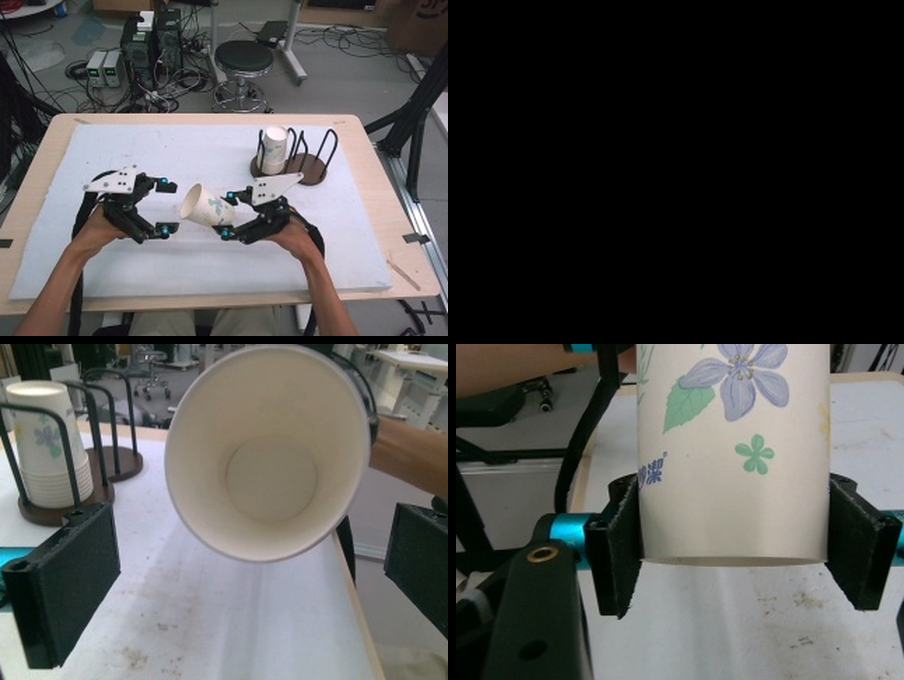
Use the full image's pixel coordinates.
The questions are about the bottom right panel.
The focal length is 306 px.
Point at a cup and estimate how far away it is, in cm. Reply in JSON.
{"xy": [733, 449], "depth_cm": 7.9}
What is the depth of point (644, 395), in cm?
9.2
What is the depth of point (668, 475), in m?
0.084
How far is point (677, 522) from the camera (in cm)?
8.2
